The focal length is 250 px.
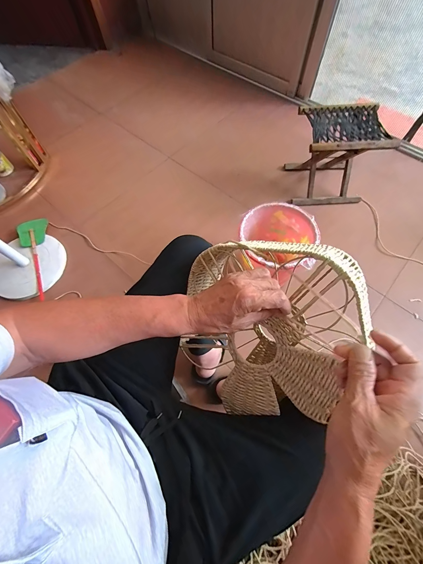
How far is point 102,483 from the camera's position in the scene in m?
0.263

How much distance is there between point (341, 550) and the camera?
0.725 ft

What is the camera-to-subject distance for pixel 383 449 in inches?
9.04

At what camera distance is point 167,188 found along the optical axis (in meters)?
1.215

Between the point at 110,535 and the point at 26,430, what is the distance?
5.04 inches

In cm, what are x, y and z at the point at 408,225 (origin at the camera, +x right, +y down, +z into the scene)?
(83.7, -24.1, 105.7)

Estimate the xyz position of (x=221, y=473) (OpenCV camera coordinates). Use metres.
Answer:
(0.015, 0.288, 0.375)

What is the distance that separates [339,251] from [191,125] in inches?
56.30

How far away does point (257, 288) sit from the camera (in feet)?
1.099

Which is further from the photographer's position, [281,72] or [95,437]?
[281,72]

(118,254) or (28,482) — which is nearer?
(28,482)

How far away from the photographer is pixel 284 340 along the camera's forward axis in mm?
392

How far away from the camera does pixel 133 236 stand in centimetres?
110.2

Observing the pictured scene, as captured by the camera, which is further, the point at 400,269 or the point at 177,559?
the point at 400,269

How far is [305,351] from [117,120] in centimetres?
163.6

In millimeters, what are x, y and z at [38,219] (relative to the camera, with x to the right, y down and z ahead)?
(-747, -268, 1073)

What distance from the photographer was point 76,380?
1.430 feet

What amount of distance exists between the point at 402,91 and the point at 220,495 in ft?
7.883

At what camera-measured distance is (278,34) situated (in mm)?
1288

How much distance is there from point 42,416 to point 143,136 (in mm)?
1604

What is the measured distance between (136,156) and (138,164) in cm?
5.0

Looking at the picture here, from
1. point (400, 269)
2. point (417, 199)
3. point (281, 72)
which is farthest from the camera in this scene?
point (281, 72)

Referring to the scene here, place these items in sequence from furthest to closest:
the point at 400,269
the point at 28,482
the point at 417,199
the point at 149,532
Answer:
the point at 417,199 > the point at 400,269 > the point at 149,532 > the point at 28,482
